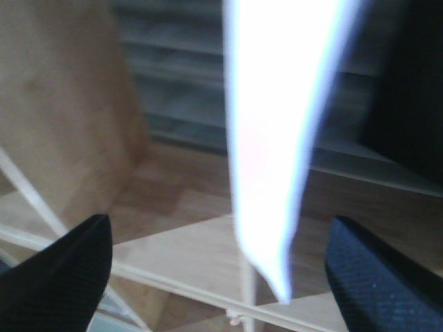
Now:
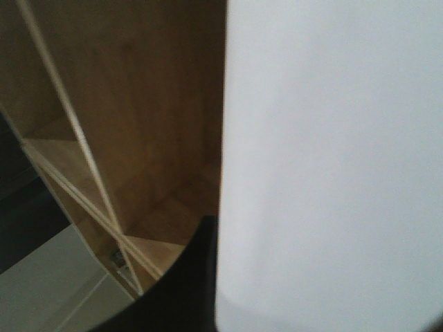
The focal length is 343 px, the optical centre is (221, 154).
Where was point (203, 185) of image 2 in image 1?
[140, 185]
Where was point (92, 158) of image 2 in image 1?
[33, 187]
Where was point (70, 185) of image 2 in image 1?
[19, 229]
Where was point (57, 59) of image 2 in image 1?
out of view
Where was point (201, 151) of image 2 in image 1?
[128, 157]
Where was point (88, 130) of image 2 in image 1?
[21, 163]
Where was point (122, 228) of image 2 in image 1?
hidden
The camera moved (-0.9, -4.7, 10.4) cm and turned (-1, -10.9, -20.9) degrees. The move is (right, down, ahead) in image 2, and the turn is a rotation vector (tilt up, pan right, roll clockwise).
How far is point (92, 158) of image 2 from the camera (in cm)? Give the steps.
Same point in image 1: (33, 187)
Lens distortion: small
Corrected for the turn = (33, 187) rotated by (1, 10.9, 20.9) degrees = (111, 126)
Shift in y = 126 − 158 = -32 px
Pixels from centre = 126 − 154 = -28 px
Depth = (focal length × move down − pixels from centre × move ahead) ÷ shift = (343 × (-4.7) − (-28) × 10.4) ÷ (-32) = (-1612.1 − (-291.2)) ÷ (-32) = -1320.9 ÷ (-32) = 41.3 cm
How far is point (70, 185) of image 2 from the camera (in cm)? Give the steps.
Same point in image 1: (19, 229)
Lens distortion: small
Corrected for the turn = (19, 229) rotated by (1, 10.9, 20.9) degrees = (87, 158)
Shift in y = 158 − 185 = -27 px
Pixels from centre = 158 − 154 = 4 px
Depth = (focal length × move down − pixels from centre × move ahead) ÷ shift = (343 × (-4.7) − 4 × 10.4) ÷ (-27) = (-1612.1 − 41.6) ÷ (-27) = -1653.7 ÷ (-27) = 61.2 cm
